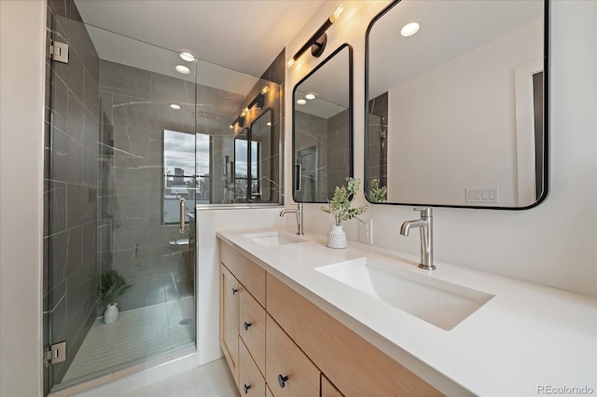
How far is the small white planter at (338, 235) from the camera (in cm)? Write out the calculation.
Edges: (336, 224), (336, 248)
Actual span ≈ 11.7 cm
Span in pixels = 248 − 224 = 24 px
Focal length ≈ 220 px
Distance = focal length × actual span / span in pixels = 220 × 11.7 / 24 = 107.2 cm
